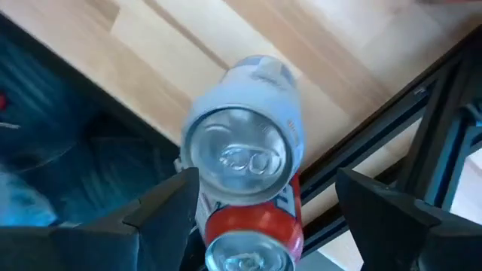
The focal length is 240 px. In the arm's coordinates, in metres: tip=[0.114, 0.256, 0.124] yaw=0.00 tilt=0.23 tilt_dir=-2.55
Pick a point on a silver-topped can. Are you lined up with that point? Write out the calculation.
Silver-topped can: pixel (243, 144)
Spot straight below the gripper: (271, 167)
Gap right in the image ~ -0.014 m
Gap up in the image ~ 0.011 m
Image right, in the arm's axes = (cos(yaw), sin(yaw)) = (cos(0.00), sin(0.00)) = (1.000, 0.000)
Image up, in the arm's axes = (-sin(yaw), cos(yaw)) = (0.000, 1.000)
Move = gap right * image right + gap up * image up = -0.014 * (1.000, 0.000) + 0.011 * (0.000, 1.000) = (-0.014, 0.011) m
Goal = tip + move = (0.114, 0.256) + (-0.014, 0.011) = (0.100, 0.267) m
Distance to move = sqrt((-0.014)**2 + 0.011**2) = 0.018 m
Lined up (within 0.02 m)? 0.018 < 0.02, so yes
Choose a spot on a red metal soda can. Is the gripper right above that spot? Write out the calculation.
Red metal soda can: pixel (254, 232)
Spot straight below the gripper: (271, 167)
Gap right in the image ~ -0.007 m
Gap up in the image ~ -0.047 m
Image right, in the arm's axes = (cos(yaw), sin(yaw)) = (cos(0.00), sin(0.00)) = (1.000, 0.000)
Image up, in the arm's axes = (-sin(yaw), cos(yaw)) = (0.000, 1.000)
Move = gap right * image right + gap up * image up = -0.007 * (1.000, 0.000) + (-0.047) * (0.000, 1.000) = (-0.007, -0.047) m
Goal = tip + move = (0.114, 0.256) + (-0.007, -0.047) = (0.107, 0.209) m
Distance to move = sqrt((-0.007)**2 + (-0.047)**2) = 0.048 m
Lined up (within 0.02 m)? 0.048 >= 0.02, so no
